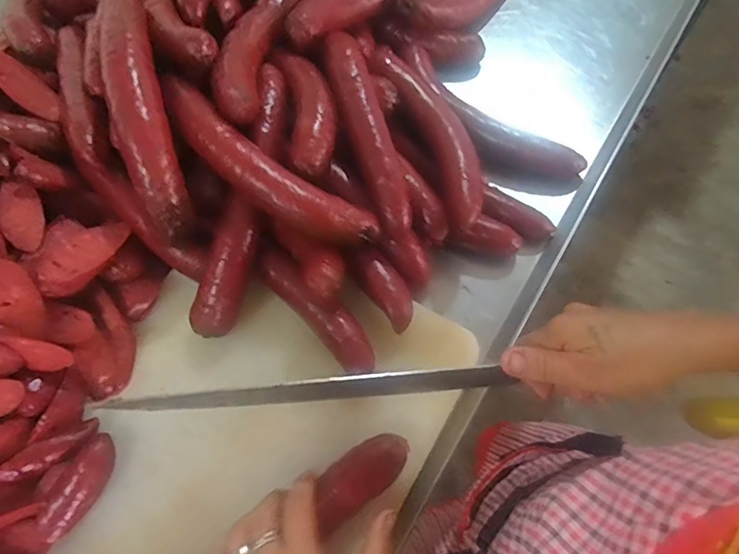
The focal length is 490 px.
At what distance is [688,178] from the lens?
1.558 metres

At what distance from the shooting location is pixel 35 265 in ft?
1.351

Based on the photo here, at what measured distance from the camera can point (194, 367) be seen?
0.445 metres

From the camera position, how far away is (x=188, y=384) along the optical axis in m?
0.440

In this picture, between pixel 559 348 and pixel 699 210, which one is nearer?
pixel 559 348

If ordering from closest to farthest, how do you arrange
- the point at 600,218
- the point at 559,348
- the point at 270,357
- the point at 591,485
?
the point at 591,485, the point at 559,348, the point at 270,357, the point at 600,218

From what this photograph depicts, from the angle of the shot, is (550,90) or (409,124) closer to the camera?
(409,124)

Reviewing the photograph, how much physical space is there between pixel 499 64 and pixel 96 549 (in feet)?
2.275

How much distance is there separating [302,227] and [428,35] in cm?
30.9

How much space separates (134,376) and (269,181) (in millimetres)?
215

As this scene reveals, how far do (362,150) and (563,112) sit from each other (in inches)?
13.86

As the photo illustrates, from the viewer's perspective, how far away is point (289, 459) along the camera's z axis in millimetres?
407

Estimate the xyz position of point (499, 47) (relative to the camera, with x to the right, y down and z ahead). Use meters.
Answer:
(0.173, -0.304, 0.649)

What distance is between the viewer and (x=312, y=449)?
0.409 m

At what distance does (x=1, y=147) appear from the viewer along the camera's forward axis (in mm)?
464

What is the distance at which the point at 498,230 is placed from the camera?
0.475 m

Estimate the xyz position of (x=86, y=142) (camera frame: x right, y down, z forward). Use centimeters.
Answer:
(-25.2, -12.0, 44.3)

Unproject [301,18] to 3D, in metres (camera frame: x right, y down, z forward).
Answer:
(-0.067, -0.257, 0.490)

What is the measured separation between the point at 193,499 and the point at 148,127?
0.300 metres

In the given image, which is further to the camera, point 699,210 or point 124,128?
point 699,210

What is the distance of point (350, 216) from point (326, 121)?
0.096 m

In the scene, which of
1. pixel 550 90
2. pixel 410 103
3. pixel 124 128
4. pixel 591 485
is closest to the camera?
pixel 591 485

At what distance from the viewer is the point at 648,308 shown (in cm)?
134.0
